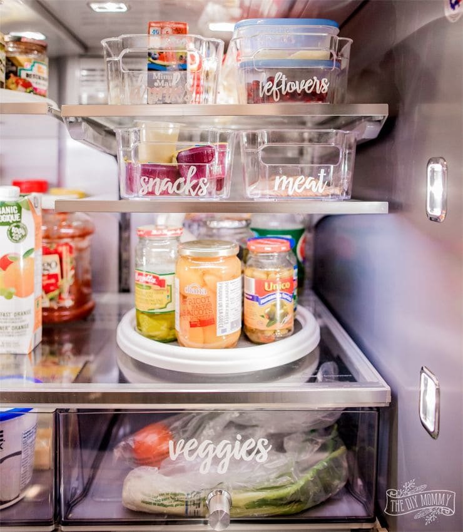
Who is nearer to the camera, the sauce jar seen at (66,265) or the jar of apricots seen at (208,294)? the jar of apricots
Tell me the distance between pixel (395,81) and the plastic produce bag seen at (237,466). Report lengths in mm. roughly 530 millimeters
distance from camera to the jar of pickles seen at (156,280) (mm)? roughly 997 millimeters
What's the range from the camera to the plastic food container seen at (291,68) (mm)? roughly 936 millimeters
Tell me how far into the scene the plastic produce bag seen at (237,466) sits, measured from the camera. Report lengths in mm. roughly 944 millimeters
